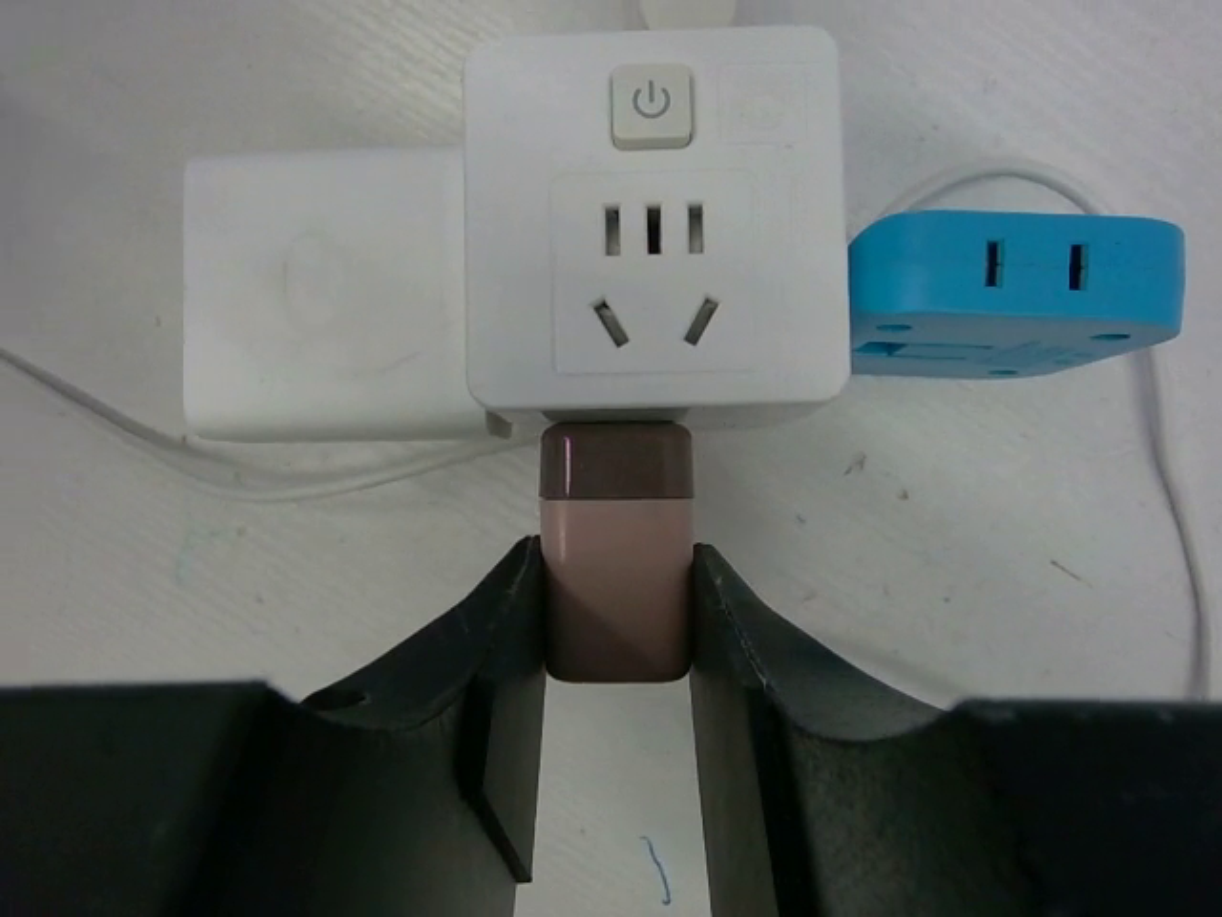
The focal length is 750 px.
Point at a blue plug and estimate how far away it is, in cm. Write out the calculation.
Position in the image: (1012, 297)
Endpoints: (850, 294), (1182, 294)
Size in pixels = 1182 - 850 = 332 px
Real size ~ 4.9 cm
Distance = focal length * real size / size in pixels = 750 * 4.9 / 332 = 11.1 cm
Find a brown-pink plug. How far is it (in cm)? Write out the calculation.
Position in the image: (613, 516)
Endpoints: (543, 553), (692, 553)
Size in pixels = 692 - 543 = 149 px
Real size ~ 2.5 cm
Distance = focal length * real size / size in pixels = 750 * 2.5 / 149 = 12.6 cm
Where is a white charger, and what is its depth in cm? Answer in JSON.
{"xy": [325, 297], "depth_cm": 13.3}
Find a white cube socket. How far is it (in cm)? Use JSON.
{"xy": [653, 268], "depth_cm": 11.2}
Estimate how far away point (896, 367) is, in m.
0.172
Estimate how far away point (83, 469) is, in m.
0.213
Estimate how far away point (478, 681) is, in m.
0.081
